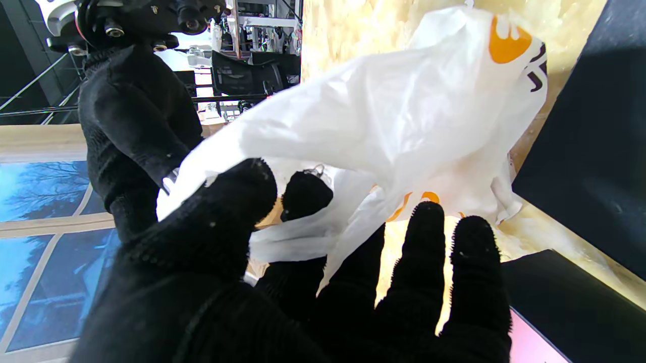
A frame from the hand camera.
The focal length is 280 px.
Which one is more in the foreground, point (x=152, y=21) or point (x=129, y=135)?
Looking at point (x=152, y=21) and point (x=129, y=135), the camera sits closer to point (x=129, y=135).
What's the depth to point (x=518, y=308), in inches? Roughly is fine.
From the lens, point (x=518, y=308) is about 6in away.
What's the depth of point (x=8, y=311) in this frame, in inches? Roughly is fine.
Point (x=8, y=311) lies at roughly 16in from the camera.
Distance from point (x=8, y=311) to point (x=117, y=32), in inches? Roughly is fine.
Taking depth into account, point (x=117, y=32) and point (x=8, y=311) are 20in apart.
